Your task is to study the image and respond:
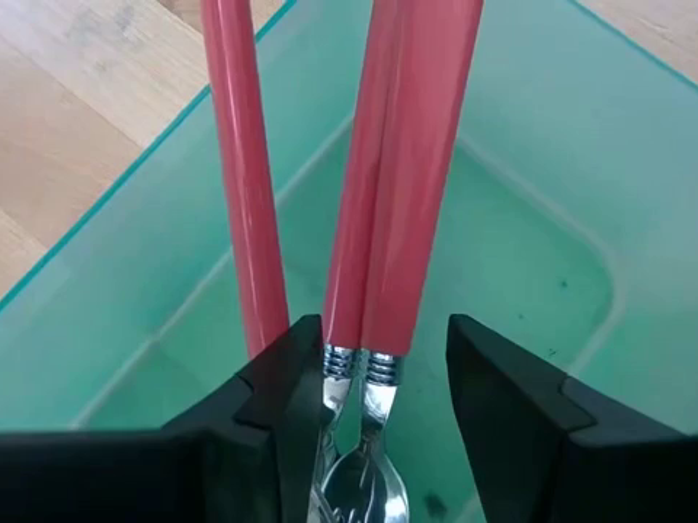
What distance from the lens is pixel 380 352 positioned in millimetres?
105

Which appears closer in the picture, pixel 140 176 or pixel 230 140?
pixel 230 140

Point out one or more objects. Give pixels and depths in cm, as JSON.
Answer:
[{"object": "green bin", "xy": [579, 189], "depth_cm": 16.3}]

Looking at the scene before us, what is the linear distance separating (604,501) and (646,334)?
0.396 feet

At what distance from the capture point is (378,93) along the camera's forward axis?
0.331 ft

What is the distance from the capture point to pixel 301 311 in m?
0.156

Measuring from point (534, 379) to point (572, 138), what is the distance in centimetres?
12.2

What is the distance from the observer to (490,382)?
84 mm

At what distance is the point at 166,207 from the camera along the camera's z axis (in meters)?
0.163

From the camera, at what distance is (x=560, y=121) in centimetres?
16.7

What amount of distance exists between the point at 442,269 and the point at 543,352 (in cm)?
4.2

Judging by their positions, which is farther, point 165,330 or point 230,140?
point 165,330

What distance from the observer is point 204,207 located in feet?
0.535

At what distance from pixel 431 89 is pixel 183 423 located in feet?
0.251

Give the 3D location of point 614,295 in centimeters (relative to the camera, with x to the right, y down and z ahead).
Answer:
(8.8, 1.1, 15.7)

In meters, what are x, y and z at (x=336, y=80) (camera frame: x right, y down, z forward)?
(-0.005, -0.065, 0.170)

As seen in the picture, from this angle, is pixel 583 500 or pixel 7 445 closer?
pixel 7 445

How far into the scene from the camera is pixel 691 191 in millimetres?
162
